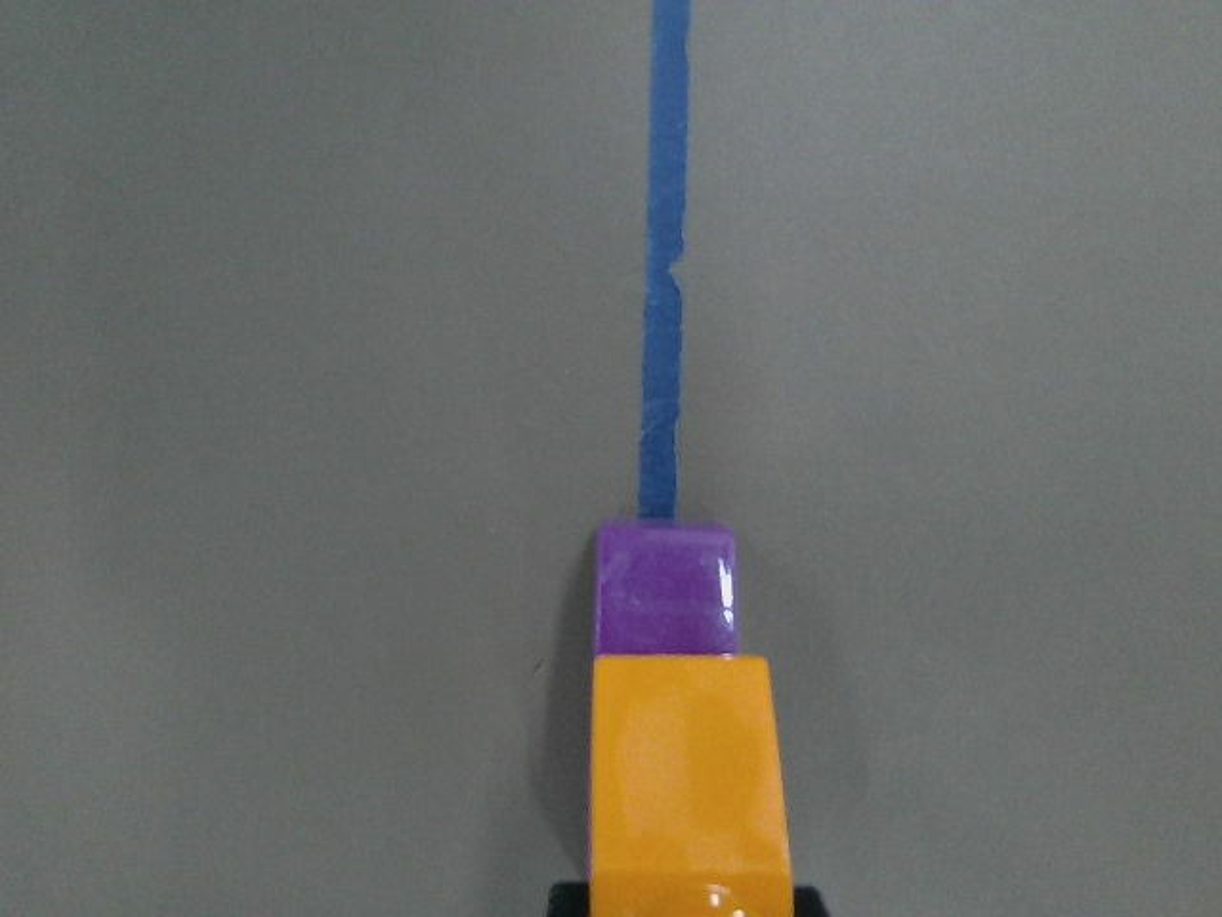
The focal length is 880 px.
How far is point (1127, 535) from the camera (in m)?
0.224
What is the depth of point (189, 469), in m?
0.223
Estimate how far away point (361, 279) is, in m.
0.223
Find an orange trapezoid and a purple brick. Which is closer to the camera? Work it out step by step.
Orange trapezoid: pixel (688, 786), depth ≈ 15.1 cm
Purple brick: pixel (663, 589), depth ≈ 19.7 cm
Depths: 15.1 < 19.7
Closer: orange trapezoid
